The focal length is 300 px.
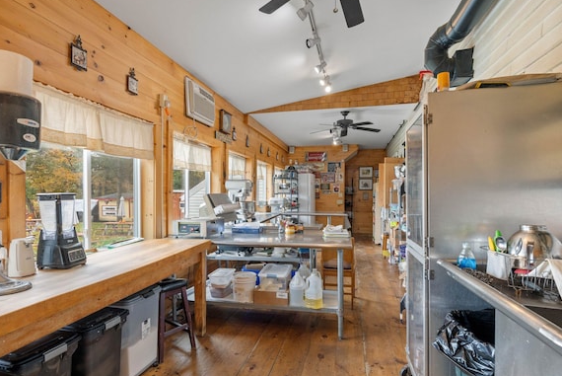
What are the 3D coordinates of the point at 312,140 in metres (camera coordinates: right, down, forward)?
(0.90, -1.37, 8.79)

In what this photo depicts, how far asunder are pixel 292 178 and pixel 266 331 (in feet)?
19.6

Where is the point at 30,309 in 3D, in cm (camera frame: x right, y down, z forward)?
(-98, 47, 115)

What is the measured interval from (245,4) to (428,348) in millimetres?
2846

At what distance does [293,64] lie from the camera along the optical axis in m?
3.90

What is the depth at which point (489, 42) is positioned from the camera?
2.64 meters

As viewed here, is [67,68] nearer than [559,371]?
No

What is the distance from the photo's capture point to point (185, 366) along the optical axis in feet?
7.36

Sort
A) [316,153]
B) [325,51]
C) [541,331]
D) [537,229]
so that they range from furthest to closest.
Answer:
[316,153] → [325,51] → [537,229] → [541,331]

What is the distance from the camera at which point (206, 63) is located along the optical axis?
3.59 metres

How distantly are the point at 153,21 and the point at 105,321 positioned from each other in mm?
2468

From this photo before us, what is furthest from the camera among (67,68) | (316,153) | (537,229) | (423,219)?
(316,153)

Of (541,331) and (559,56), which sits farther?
(559,56)

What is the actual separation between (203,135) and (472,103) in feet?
10.9

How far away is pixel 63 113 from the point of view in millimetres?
2148

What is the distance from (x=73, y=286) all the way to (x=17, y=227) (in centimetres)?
75

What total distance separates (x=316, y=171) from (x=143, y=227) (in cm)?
706

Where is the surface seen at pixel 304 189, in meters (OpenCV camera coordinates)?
(0.69, 0.06, 8.96)

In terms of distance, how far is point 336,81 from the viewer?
476 cm

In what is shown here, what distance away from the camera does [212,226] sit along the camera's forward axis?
3.33 meters

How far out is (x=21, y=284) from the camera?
4.48 feet

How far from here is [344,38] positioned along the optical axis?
3.48 metres

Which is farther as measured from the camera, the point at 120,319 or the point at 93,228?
the point at 93,228
